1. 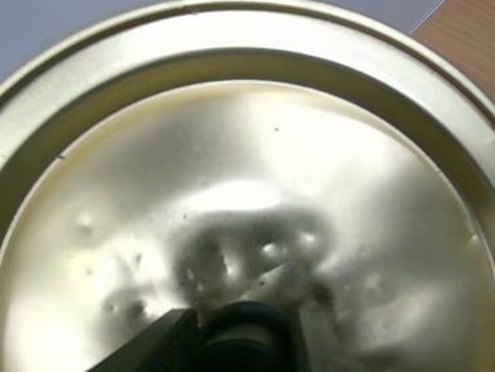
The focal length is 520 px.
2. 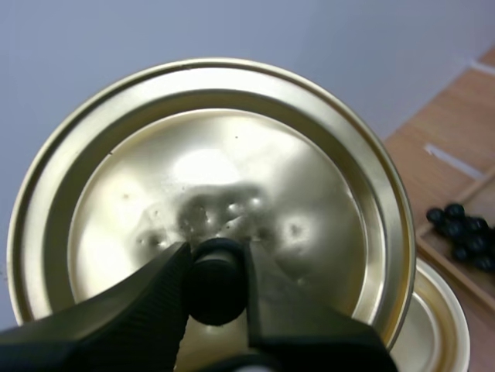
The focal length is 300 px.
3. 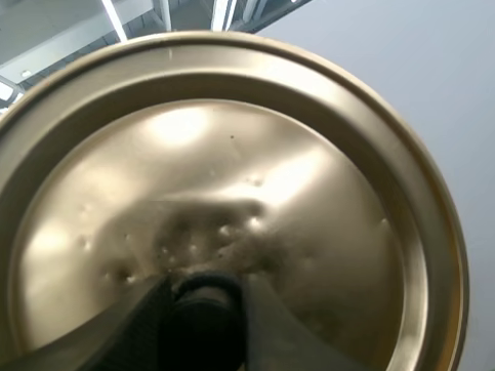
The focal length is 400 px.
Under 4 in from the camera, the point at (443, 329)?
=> no
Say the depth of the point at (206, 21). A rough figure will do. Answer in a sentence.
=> I'd say 173 in.
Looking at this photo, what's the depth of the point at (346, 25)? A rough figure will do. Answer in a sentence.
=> The camera is 17 in from the point at (346, 25).
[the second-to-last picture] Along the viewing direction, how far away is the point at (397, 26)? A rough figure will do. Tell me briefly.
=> Approximately 14 in.
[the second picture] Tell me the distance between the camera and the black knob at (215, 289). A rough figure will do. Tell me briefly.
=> Maybe 4 in.
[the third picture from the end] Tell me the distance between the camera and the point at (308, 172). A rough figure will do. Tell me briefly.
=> Roughly 6 in from the viewpoint.
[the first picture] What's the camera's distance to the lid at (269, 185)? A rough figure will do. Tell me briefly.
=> Depth: 6 in.
